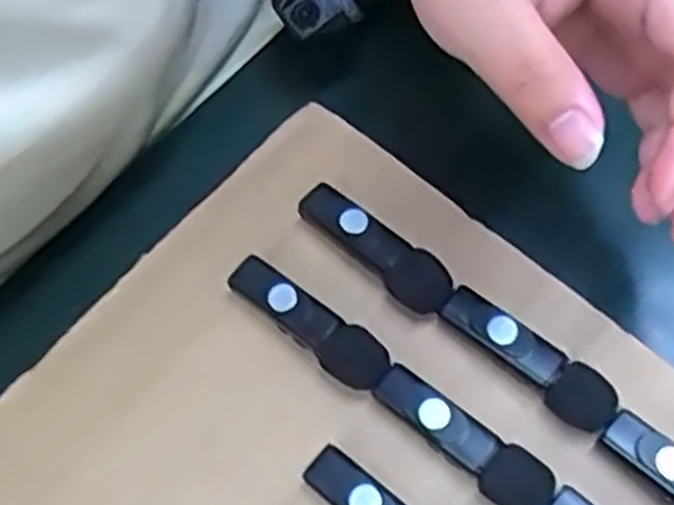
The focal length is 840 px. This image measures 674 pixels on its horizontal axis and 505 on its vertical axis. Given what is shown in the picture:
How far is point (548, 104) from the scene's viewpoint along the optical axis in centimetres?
21.9

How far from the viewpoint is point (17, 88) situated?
0.869 feet

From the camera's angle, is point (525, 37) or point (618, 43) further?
point (618, 43)

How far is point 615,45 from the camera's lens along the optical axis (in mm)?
256

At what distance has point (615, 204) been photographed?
13.40 inches

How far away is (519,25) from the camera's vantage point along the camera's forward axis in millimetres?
222

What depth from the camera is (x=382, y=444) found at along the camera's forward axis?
11.25 inches

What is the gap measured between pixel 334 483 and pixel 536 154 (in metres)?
0.161

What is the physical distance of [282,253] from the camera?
318 millimetres

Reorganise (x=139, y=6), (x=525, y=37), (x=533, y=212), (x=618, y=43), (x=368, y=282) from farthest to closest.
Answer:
(x=533, y=212)
(x=368, y=282)
(x=139, y=6)
(x=618, y=43)
(x=525, y=37)

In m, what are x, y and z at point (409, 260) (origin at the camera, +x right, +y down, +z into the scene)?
(0.026, 0.003, 0.297)

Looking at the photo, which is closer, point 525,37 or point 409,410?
point 525,37

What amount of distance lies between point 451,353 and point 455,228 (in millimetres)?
48

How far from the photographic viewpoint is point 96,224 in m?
0.378

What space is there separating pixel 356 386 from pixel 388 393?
0.039ft

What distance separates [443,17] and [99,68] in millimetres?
117

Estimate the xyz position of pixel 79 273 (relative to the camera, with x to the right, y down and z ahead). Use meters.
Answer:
(-0.113, 0.009, 0.376)

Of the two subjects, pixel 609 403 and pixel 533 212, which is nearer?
pixel 609 403

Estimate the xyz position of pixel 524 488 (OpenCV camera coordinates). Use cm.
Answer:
(5.9, 7.5, 26.4)

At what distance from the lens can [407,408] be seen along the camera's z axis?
0.909 ft

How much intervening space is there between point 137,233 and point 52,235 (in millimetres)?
43

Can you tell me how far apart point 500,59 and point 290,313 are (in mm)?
119

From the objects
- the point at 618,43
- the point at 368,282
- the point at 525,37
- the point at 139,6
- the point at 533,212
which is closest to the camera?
the point at 525,37
